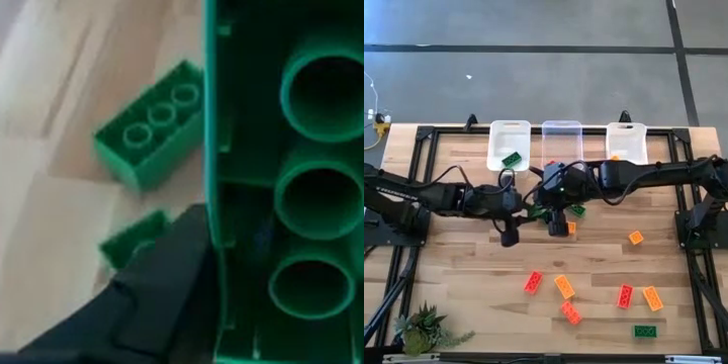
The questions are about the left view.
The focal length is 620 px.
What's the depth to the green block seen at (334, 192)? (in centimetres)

9.0cm

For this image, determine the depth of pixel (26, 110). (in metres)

0.338m

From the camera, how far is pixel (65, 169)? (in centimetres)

31.4cm

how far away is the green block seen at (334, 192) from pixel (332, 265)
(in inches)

0.6in

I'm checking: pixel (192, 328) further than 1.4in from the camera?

yes

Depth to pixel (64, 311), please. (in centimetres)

27.5cm

